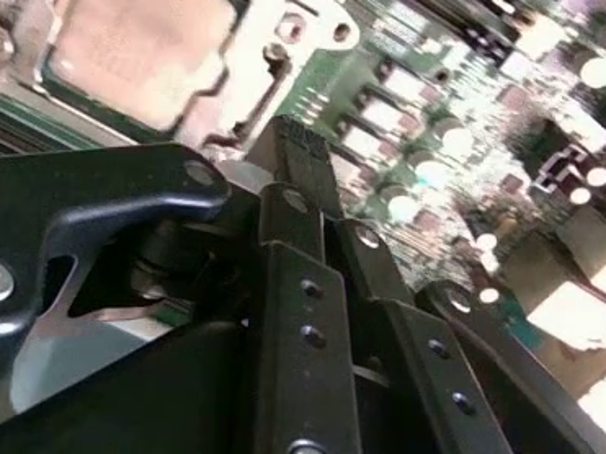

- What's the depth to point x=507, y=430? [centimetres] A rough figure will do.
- 11 centimeters
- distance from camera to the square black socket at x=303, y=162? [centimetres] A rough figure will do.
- 14 centimeters
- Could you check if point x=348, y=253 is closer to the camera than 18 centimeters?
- Yes
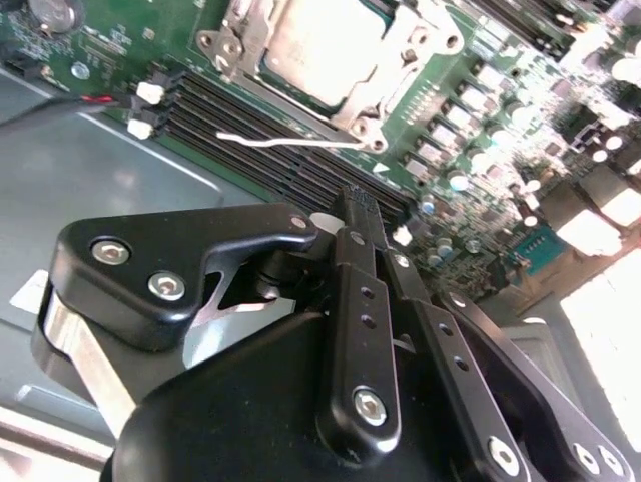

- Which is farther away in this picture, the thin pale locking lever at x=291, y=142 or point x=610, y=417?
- The thin pale locking lever at x=291, y=142
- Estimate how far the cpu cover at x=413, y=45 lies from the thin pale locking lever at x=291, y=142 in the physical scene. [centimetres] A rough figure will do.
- 7 centimeters
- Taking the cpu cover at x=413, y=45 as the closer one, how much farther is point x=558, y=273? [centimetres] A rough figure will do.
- 4 centimeters
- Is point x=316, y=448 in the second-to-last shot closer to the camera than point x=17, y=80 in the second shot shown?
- Yes
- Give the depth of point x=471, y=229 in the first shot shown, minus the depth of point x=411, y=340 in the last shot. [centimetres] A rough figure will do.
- 12 centimeters
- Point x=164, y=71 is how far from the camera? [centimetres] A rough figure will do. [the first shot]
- 17 centimeters
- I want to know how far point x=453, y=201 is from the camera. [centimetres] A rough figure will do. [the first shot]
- 21 centimeters
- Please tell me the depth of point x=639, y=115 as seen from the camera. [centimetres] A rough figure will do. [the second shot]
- 16 centimeters
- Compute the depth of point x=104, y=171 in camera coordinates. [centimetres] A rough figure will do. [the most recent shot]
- 19 centimeters
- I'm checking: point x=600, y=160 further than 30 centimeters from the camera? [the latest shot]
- No
